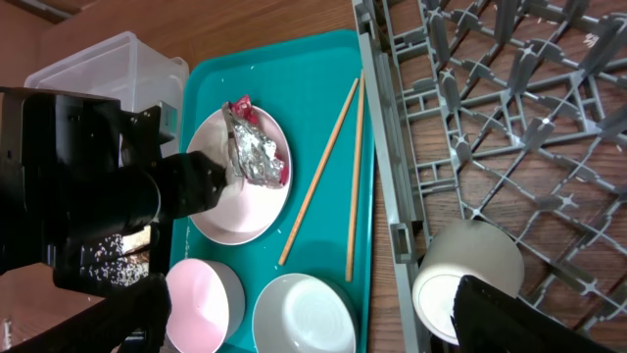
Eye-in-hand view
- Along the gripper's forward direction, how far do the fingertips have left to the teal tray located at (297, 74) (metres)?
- 0.355 metres.
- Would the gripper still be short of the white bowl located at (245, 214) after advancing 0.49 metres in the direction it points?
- No.
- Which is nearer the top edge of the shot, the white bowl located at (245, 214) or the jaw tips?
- The white bowl located at (245, 214).
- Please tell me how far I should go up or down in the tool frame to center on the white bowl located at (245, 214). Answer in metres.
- Down by 0.151 metres.
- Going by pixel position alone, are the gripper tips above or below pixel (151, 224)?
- Below.
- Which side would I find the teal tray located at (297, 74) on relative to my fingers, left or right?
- Left.
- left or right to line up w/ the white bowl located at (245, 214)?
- Left.
